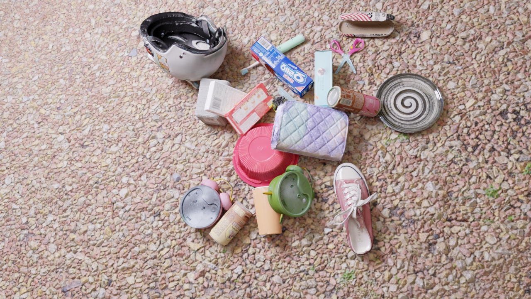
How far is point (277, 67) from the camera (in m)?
1.085
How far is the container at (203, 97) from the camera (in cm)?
112.0
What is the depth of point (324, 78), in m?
1.056
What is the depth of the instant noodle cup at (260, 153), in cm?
105.9
